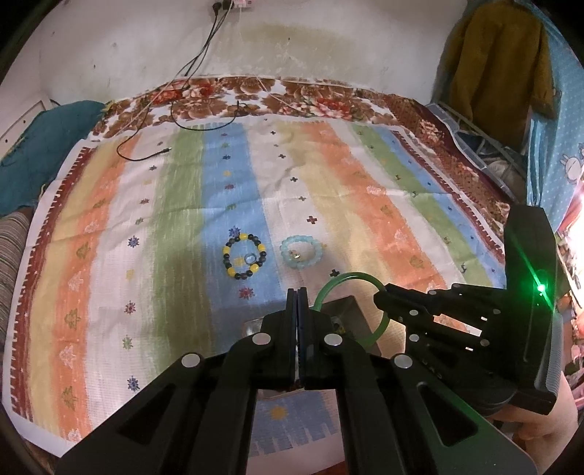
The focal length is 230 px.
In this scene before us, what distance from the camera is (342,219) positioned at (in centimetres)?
43.6

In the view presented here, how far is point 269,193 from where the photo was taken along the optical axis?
445mm

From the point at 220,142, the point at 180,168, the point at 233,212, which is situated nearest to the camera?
the point at 233,212

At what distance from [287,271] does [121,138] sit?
69.4 centimetres

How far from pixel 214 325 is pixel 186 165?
1.249 feet

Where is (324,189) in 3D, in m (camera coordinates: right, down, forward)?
(0.063, -0.114, 0.480)

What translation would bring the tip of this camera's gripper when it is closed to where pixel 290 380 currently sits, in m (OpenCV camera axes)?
(-0.002, 0.011, -0.067)

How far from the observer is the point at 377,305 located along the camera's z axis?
0.185m

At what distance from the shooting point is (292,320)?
0.306 ft

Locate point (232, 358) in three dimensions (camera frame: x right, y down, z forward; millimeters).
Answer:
(-22, 40, 67)

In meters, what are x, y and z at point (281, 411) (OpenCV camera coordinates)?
(-0.018, 0.208, 0.217)

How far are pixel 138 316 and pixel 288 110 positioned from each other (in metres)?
0.785

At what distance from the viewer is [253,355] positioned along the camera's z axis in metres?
0.070

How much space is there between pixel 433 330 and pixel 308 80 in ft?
3.495

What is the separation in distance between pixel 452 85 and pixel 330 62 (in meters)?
0.688

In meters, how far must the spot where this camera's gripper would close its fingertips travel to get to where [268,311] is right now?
0.191

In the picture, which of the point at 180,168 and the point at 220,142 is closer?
the point at 180,168

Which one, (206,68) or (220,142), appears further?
(206,68)

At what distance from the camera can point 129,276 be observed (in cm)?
28.3

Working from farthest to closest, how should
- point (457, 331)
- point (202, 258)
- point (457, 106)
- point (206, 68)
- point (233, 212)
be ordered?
point (457, 106) > point (206, 68) > point (233, 212) > point (202, 258) > point (457, 331)

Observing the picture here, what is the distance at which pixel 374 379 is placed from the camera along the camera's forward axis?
0.056 metres

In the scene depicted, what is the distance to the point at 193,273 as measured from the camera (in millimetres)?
317

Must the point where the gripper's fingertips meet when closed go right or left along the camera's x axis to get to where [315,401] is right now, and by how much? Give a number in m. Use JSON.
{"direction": "right", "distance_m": 0.025}

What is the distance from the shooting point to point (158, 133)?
1.759ft

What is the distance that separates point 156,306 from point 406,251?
45.9 centimetres

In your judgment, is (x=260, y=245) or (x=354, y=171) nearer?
(x=260, y=245)

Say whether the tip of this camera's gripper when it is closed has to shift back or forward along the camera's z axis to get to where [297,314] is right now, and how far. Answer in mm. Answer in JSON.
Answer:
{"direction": "back", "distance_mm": 31}
